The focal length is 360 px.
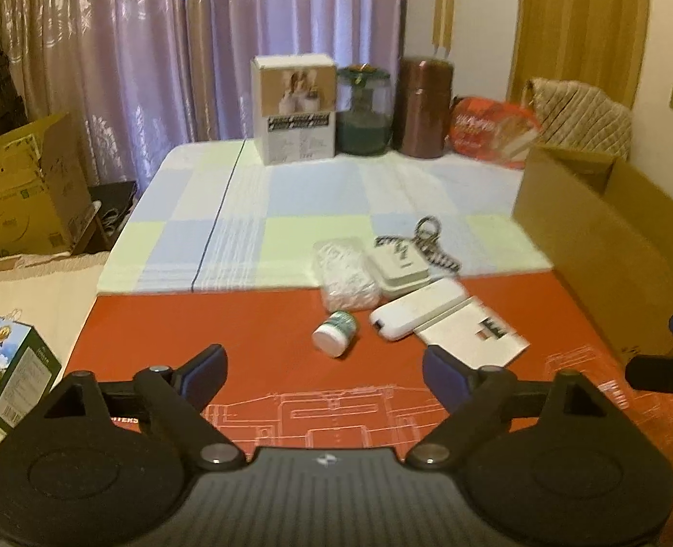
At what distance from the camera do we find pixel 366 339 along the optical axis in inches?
13.43

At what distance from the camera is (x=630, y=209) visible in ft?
1.47

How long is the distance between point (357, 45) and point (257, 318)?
1348 mm

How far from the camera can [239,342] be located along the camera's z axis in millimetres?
332

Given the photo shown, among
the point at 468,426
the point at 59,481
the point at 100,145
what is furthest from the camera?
the point at 100,145

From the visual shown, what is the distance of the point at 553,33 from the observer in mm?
590

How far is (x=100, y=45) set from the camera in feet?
3.42

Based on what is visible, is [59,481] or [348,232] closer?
[59,481]

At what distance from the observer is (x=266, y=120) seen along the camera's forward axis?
1.819ft

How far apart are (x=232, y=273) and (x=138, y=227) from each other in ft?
0.61

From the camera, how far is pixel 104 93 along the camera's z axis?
3.893ft

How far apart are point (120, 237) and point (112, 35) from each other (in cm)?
125.4

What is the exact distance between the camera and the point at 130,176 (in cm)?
148.6

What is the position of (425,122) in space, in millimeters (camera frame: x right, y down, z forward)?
(167, -278, 618)

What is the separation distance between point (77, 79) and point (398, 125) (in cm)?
143.0

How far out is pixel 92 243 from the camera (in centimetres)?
107.4

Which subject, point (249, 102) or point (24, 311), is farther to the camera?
point (249, 102)

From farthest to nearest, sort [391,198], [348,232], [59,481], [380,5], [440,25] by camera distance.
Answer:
[380,5] → [440,25] → [391,198] → [348,232] → [59,481]

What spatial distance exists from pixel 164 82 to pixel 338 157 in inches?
42.94

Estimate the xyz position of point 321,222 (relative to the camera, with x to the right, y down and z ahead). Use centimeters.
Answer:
(-2.0, -6.9, 48.6)

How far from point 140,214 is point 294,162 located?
281 mm

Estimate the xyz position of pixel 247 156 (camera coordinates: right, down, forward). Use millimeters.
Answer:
(-166, -219, 641)

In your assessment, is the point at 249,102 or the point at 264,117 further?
the point at 249,102
